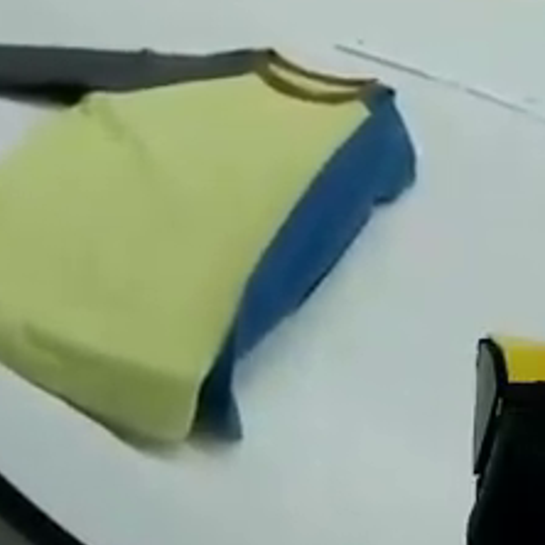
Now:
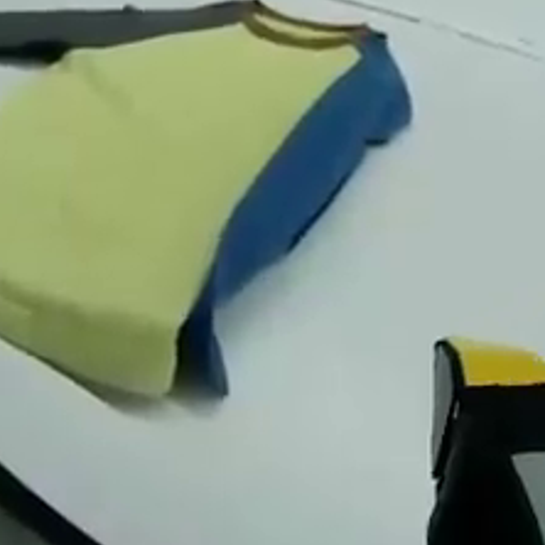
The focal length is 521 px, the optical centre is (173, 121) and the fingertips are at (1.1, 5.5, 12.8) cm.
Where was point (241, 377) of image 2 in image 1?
[255, 423]
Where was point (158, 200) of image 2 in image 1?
[178, 251]
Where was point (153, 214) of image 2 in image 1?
[173, 266]
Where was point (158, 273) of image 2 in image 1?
[180, 325]
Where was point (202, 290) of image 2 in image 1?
[224, 343]
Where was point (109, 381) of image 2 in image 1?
[133, 426]
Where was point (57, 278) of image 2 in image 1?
[83, 327]
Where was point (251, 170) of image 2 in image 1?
[269, 226]
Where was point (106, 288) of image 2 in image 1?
[131, 338]
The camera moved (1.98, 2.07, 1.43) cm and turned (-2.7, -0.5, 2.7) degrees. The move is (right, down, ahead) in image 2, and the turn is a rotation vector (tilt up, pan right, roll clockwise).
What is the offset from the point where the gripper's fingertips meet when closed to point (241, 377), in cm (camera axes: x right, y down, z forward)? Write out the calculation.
Match in image 1: (255, 423)
Lens distortion: too large to triangulate
Depth by eye ≈ 22.9 cm
Right of the camera ≈ 3.3 cm
Down from the camera ≈ 12.4 cm
From the fingertips = (right, down, depth) − fingertips = (3.3, 12.4, 22.9) − (1.1, 5.5, 12.8) = (2.2, 6.9, 10.1) cm
If I closed now, would that point be between the fingertips? no
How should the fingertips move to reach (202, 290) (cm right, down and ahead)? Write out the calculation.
Match in image 1: (224, 343)
Lens distortion: too large to triangulate
Depth by eye ≈ 22.4 cm
Right of the camera ≈ 1.3 cm
Down from the camera ≈ 7.6 cm
From the fingertips = (right, down, depth) − fingertips = (1.3, 7.6, 22.4) − (1.1, 5.5, 12.8) = (0.2, 2.1, 9.6) cm
If I closed now, would that point be between the fingertips? no
